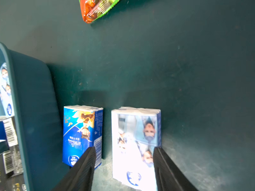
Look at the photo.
point [213, 179] depth value: 12 cm
the snack bag near [96, 10] depth value: 15 cm
the box wall near [35, 107] depth value: 14 cm
the pale pack near [136, 132] depth value: 11 cm
